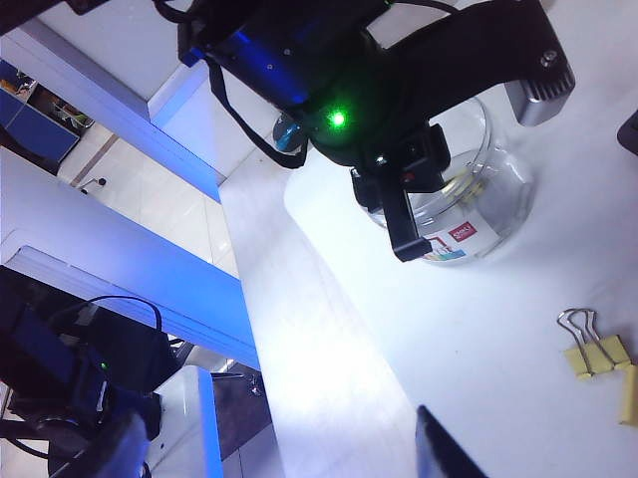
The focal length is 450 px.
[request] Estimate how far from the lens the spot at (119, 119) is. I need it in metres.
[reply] 0.641
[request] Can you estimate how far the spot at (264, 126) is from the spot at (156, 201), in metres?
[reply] 2.598
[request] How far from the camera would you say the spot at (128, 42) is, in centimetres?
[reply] 60.2
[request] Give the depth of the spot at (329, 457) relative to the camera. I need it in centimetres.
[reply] 37.0
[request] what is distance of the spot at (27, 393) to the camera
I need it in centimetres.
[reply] 41.8
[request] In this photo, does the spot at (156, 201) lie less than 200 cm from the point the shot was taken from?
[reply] No
